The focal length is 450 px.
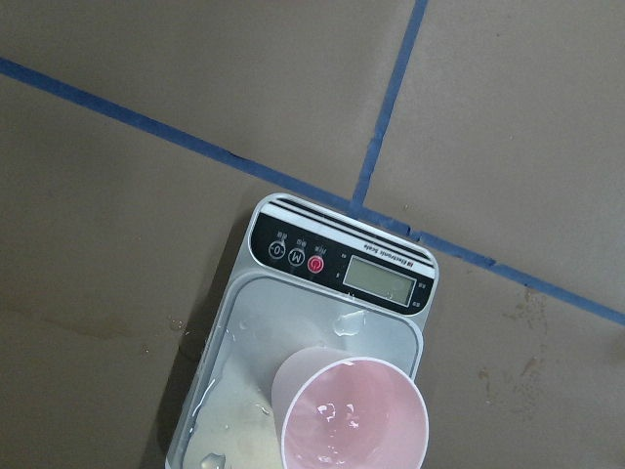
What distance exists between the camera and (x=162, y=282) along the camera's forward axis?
310 mm

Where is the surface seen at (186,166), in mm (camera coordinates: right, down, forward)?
(-88, -49, 316)

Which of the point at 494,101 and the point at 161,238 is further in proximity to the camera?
the point at 494,101

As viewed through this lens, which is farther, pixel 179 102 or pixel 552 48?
pixel 552 48

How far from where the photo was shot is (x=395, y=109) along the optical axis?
0.357m

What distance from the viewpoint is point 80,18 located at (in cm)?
30.0

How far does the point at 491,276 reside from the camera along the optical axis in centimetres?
37.6

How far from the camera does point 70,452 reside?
292 mm

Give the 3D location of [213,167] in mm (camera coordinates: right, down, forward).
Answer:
(-70, -49, 320)

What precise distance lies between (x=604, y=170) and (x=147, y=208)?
38.9 cm

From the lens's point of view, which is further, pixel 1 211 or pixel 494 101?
pixel 494 101

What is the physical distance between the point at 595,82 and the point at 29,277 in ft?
1.574

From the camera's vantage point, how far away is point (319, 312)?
307 mm

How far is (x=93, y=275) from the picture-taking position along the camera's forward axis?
0.299 m

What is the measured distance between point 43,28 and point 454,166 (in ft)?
1.018

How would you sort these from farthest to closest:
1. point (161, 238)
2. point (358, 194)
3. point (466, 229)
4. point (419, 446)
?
point (466, 229)
point (358, 194)
point (161, 238)
point (419, 446)

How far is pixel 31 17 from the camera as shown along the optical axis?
0.961 ft

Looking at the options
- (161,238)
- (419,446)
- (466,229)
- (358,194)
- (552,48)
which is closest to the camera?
(419,446)

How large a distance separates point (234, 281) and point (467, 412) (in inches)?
8.63

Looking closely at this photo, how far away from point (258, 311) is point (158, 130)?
141 millimetres

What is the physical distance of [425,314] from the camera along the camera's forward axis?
0.338 meters

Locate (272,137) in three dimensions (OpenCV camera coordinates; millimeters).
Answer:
(-29, -73, 332)

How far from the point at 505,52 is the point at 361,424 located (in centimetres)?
32.0
